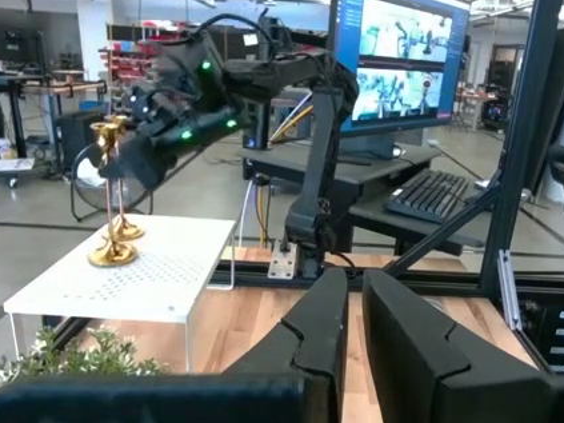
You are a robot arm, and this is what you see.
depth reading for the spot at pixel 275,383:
1.4 inches
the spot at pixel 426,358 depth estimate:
2.5 inches
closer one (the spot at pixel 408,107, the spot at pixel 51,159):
the spot at pixel 408,107
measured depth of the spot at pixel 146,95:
20.2 inches
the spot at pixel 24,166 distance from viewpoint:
148.3 inches
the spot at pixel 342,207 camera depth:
33.3 inches
